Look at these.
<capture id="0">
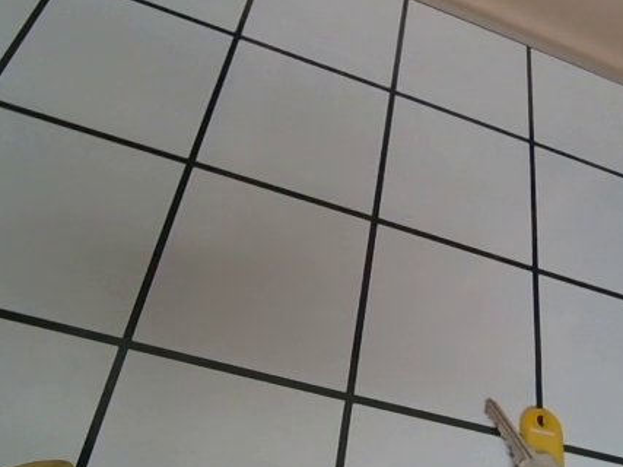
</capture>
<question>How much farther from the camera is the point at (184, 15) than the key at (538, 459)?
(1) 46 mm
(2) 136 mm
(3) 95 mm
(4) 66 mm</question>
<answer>(3)</answer>
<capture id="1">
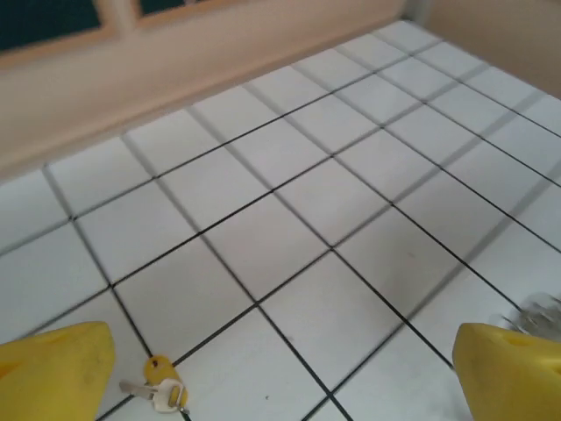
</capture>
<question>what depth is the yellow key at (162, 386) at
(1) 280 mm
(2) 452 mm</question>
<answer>(1)</answer>
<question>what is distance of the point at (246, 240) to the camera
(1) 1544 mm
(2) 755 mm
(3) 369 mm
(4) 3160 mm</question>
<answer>(3)</answer>
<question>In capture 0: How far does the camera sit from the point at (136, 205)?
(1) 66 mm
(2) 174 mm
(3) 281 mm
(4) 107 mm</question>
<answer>(3)</answer>
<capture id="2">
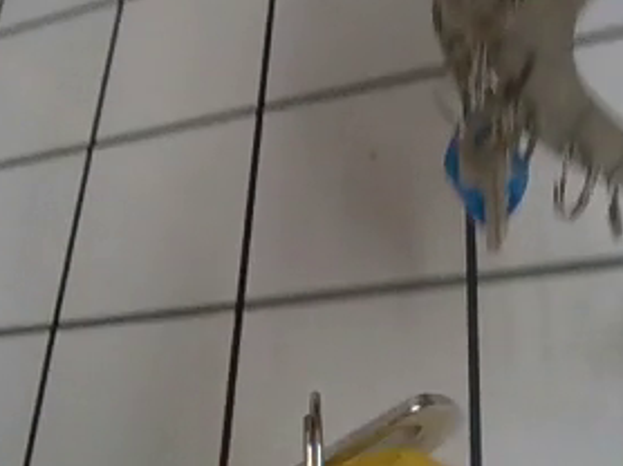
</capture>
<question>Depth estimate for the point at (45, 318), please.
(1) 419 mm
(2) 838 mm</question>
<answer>(1)</answer>
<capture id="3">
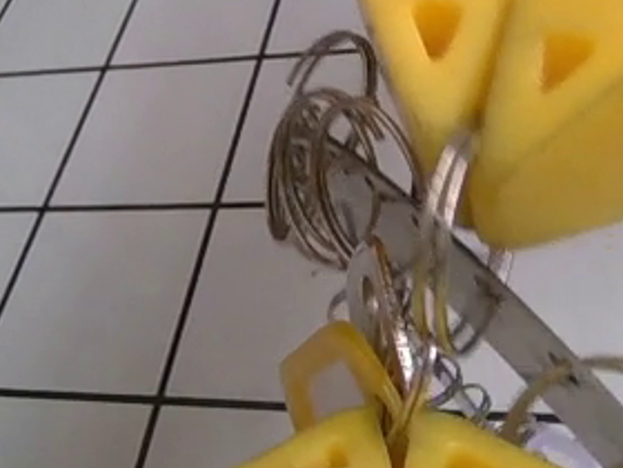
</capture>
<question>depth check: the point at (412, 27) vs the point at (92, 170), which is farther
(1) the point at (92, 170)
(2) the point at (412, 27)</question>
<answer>(1)</answer>
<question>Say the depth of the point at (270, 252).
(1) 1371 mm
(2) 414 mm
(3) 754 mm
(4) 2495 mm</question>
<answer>(2)</answer>
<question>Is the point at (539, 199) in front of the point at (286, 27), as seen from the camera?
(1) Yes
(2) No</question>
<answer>(1)</answer>
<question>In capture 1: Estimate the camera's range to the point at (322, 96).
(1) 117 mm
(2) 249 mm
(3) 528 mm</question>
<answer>(3)</answer>
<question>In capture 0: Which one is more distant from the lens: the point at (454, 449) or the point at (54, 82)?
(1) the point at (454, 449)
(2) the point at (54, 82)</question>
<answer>(2)</answer>
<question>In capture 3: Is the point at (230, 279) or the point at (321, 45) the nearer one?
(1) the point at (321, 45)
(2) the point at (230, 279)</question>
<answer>(2)</answer>
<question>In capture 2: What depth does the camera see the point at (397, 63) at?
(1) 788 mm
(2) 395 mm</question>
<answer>(2)</answer>
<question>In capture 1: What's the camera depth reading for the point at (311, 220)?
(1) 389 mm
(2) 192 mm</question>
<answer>(1)</answer>
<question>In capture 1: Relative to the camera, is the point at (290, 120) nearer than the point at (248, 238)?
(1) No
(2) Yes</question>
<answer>(1)</answer>
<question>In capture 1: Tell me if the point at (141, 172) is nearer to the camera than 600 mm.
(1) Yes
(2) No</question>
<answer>(1)</answer>
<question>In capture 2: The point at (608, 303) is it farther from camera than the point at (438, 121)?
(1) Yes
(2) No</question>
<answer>(2)</answer>
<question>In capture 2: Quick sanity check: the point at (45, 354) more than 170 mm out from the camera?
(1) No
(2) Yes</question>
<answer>(2)</answer>
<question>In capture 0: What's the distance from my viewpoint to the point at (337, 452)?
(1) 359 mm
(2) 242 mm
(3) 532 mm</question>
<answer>(2)</answer>
